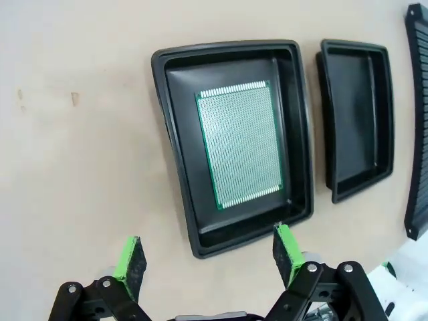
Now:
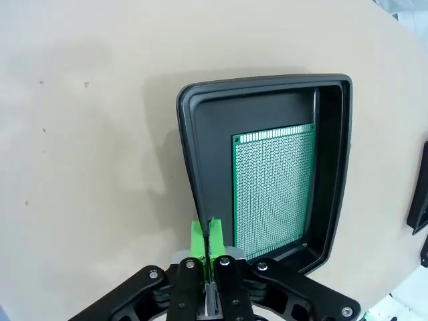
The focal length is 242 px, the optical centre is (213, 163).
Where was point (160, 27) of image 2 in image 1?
out of view
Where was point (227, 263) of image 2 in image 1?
on the gripper
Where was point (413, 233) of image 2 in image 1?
[332, 201]
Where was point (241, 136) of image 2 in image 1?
moved
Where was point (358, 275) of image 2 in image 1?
[227, 267]
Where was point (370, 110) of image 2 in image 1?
[101, 42]
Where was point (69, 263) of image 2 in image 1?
out of view
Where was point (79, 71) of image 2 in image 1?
out of view
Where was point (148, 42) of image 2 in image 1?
out of view
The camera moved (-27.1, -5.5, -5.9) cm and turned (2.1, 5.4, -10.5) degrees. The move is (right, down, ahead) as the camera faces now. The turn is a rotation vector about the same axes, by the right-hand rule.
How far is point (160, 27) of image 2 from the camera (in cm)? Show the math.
In image 1: out of view, so can't triangulate
Estimated depth ≈ 13.8 cm
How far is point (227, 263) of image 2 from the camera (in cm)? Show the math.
In image 1: it moves with the camera, so can't triangulate
Estimated depth ≈ 9.9 cm
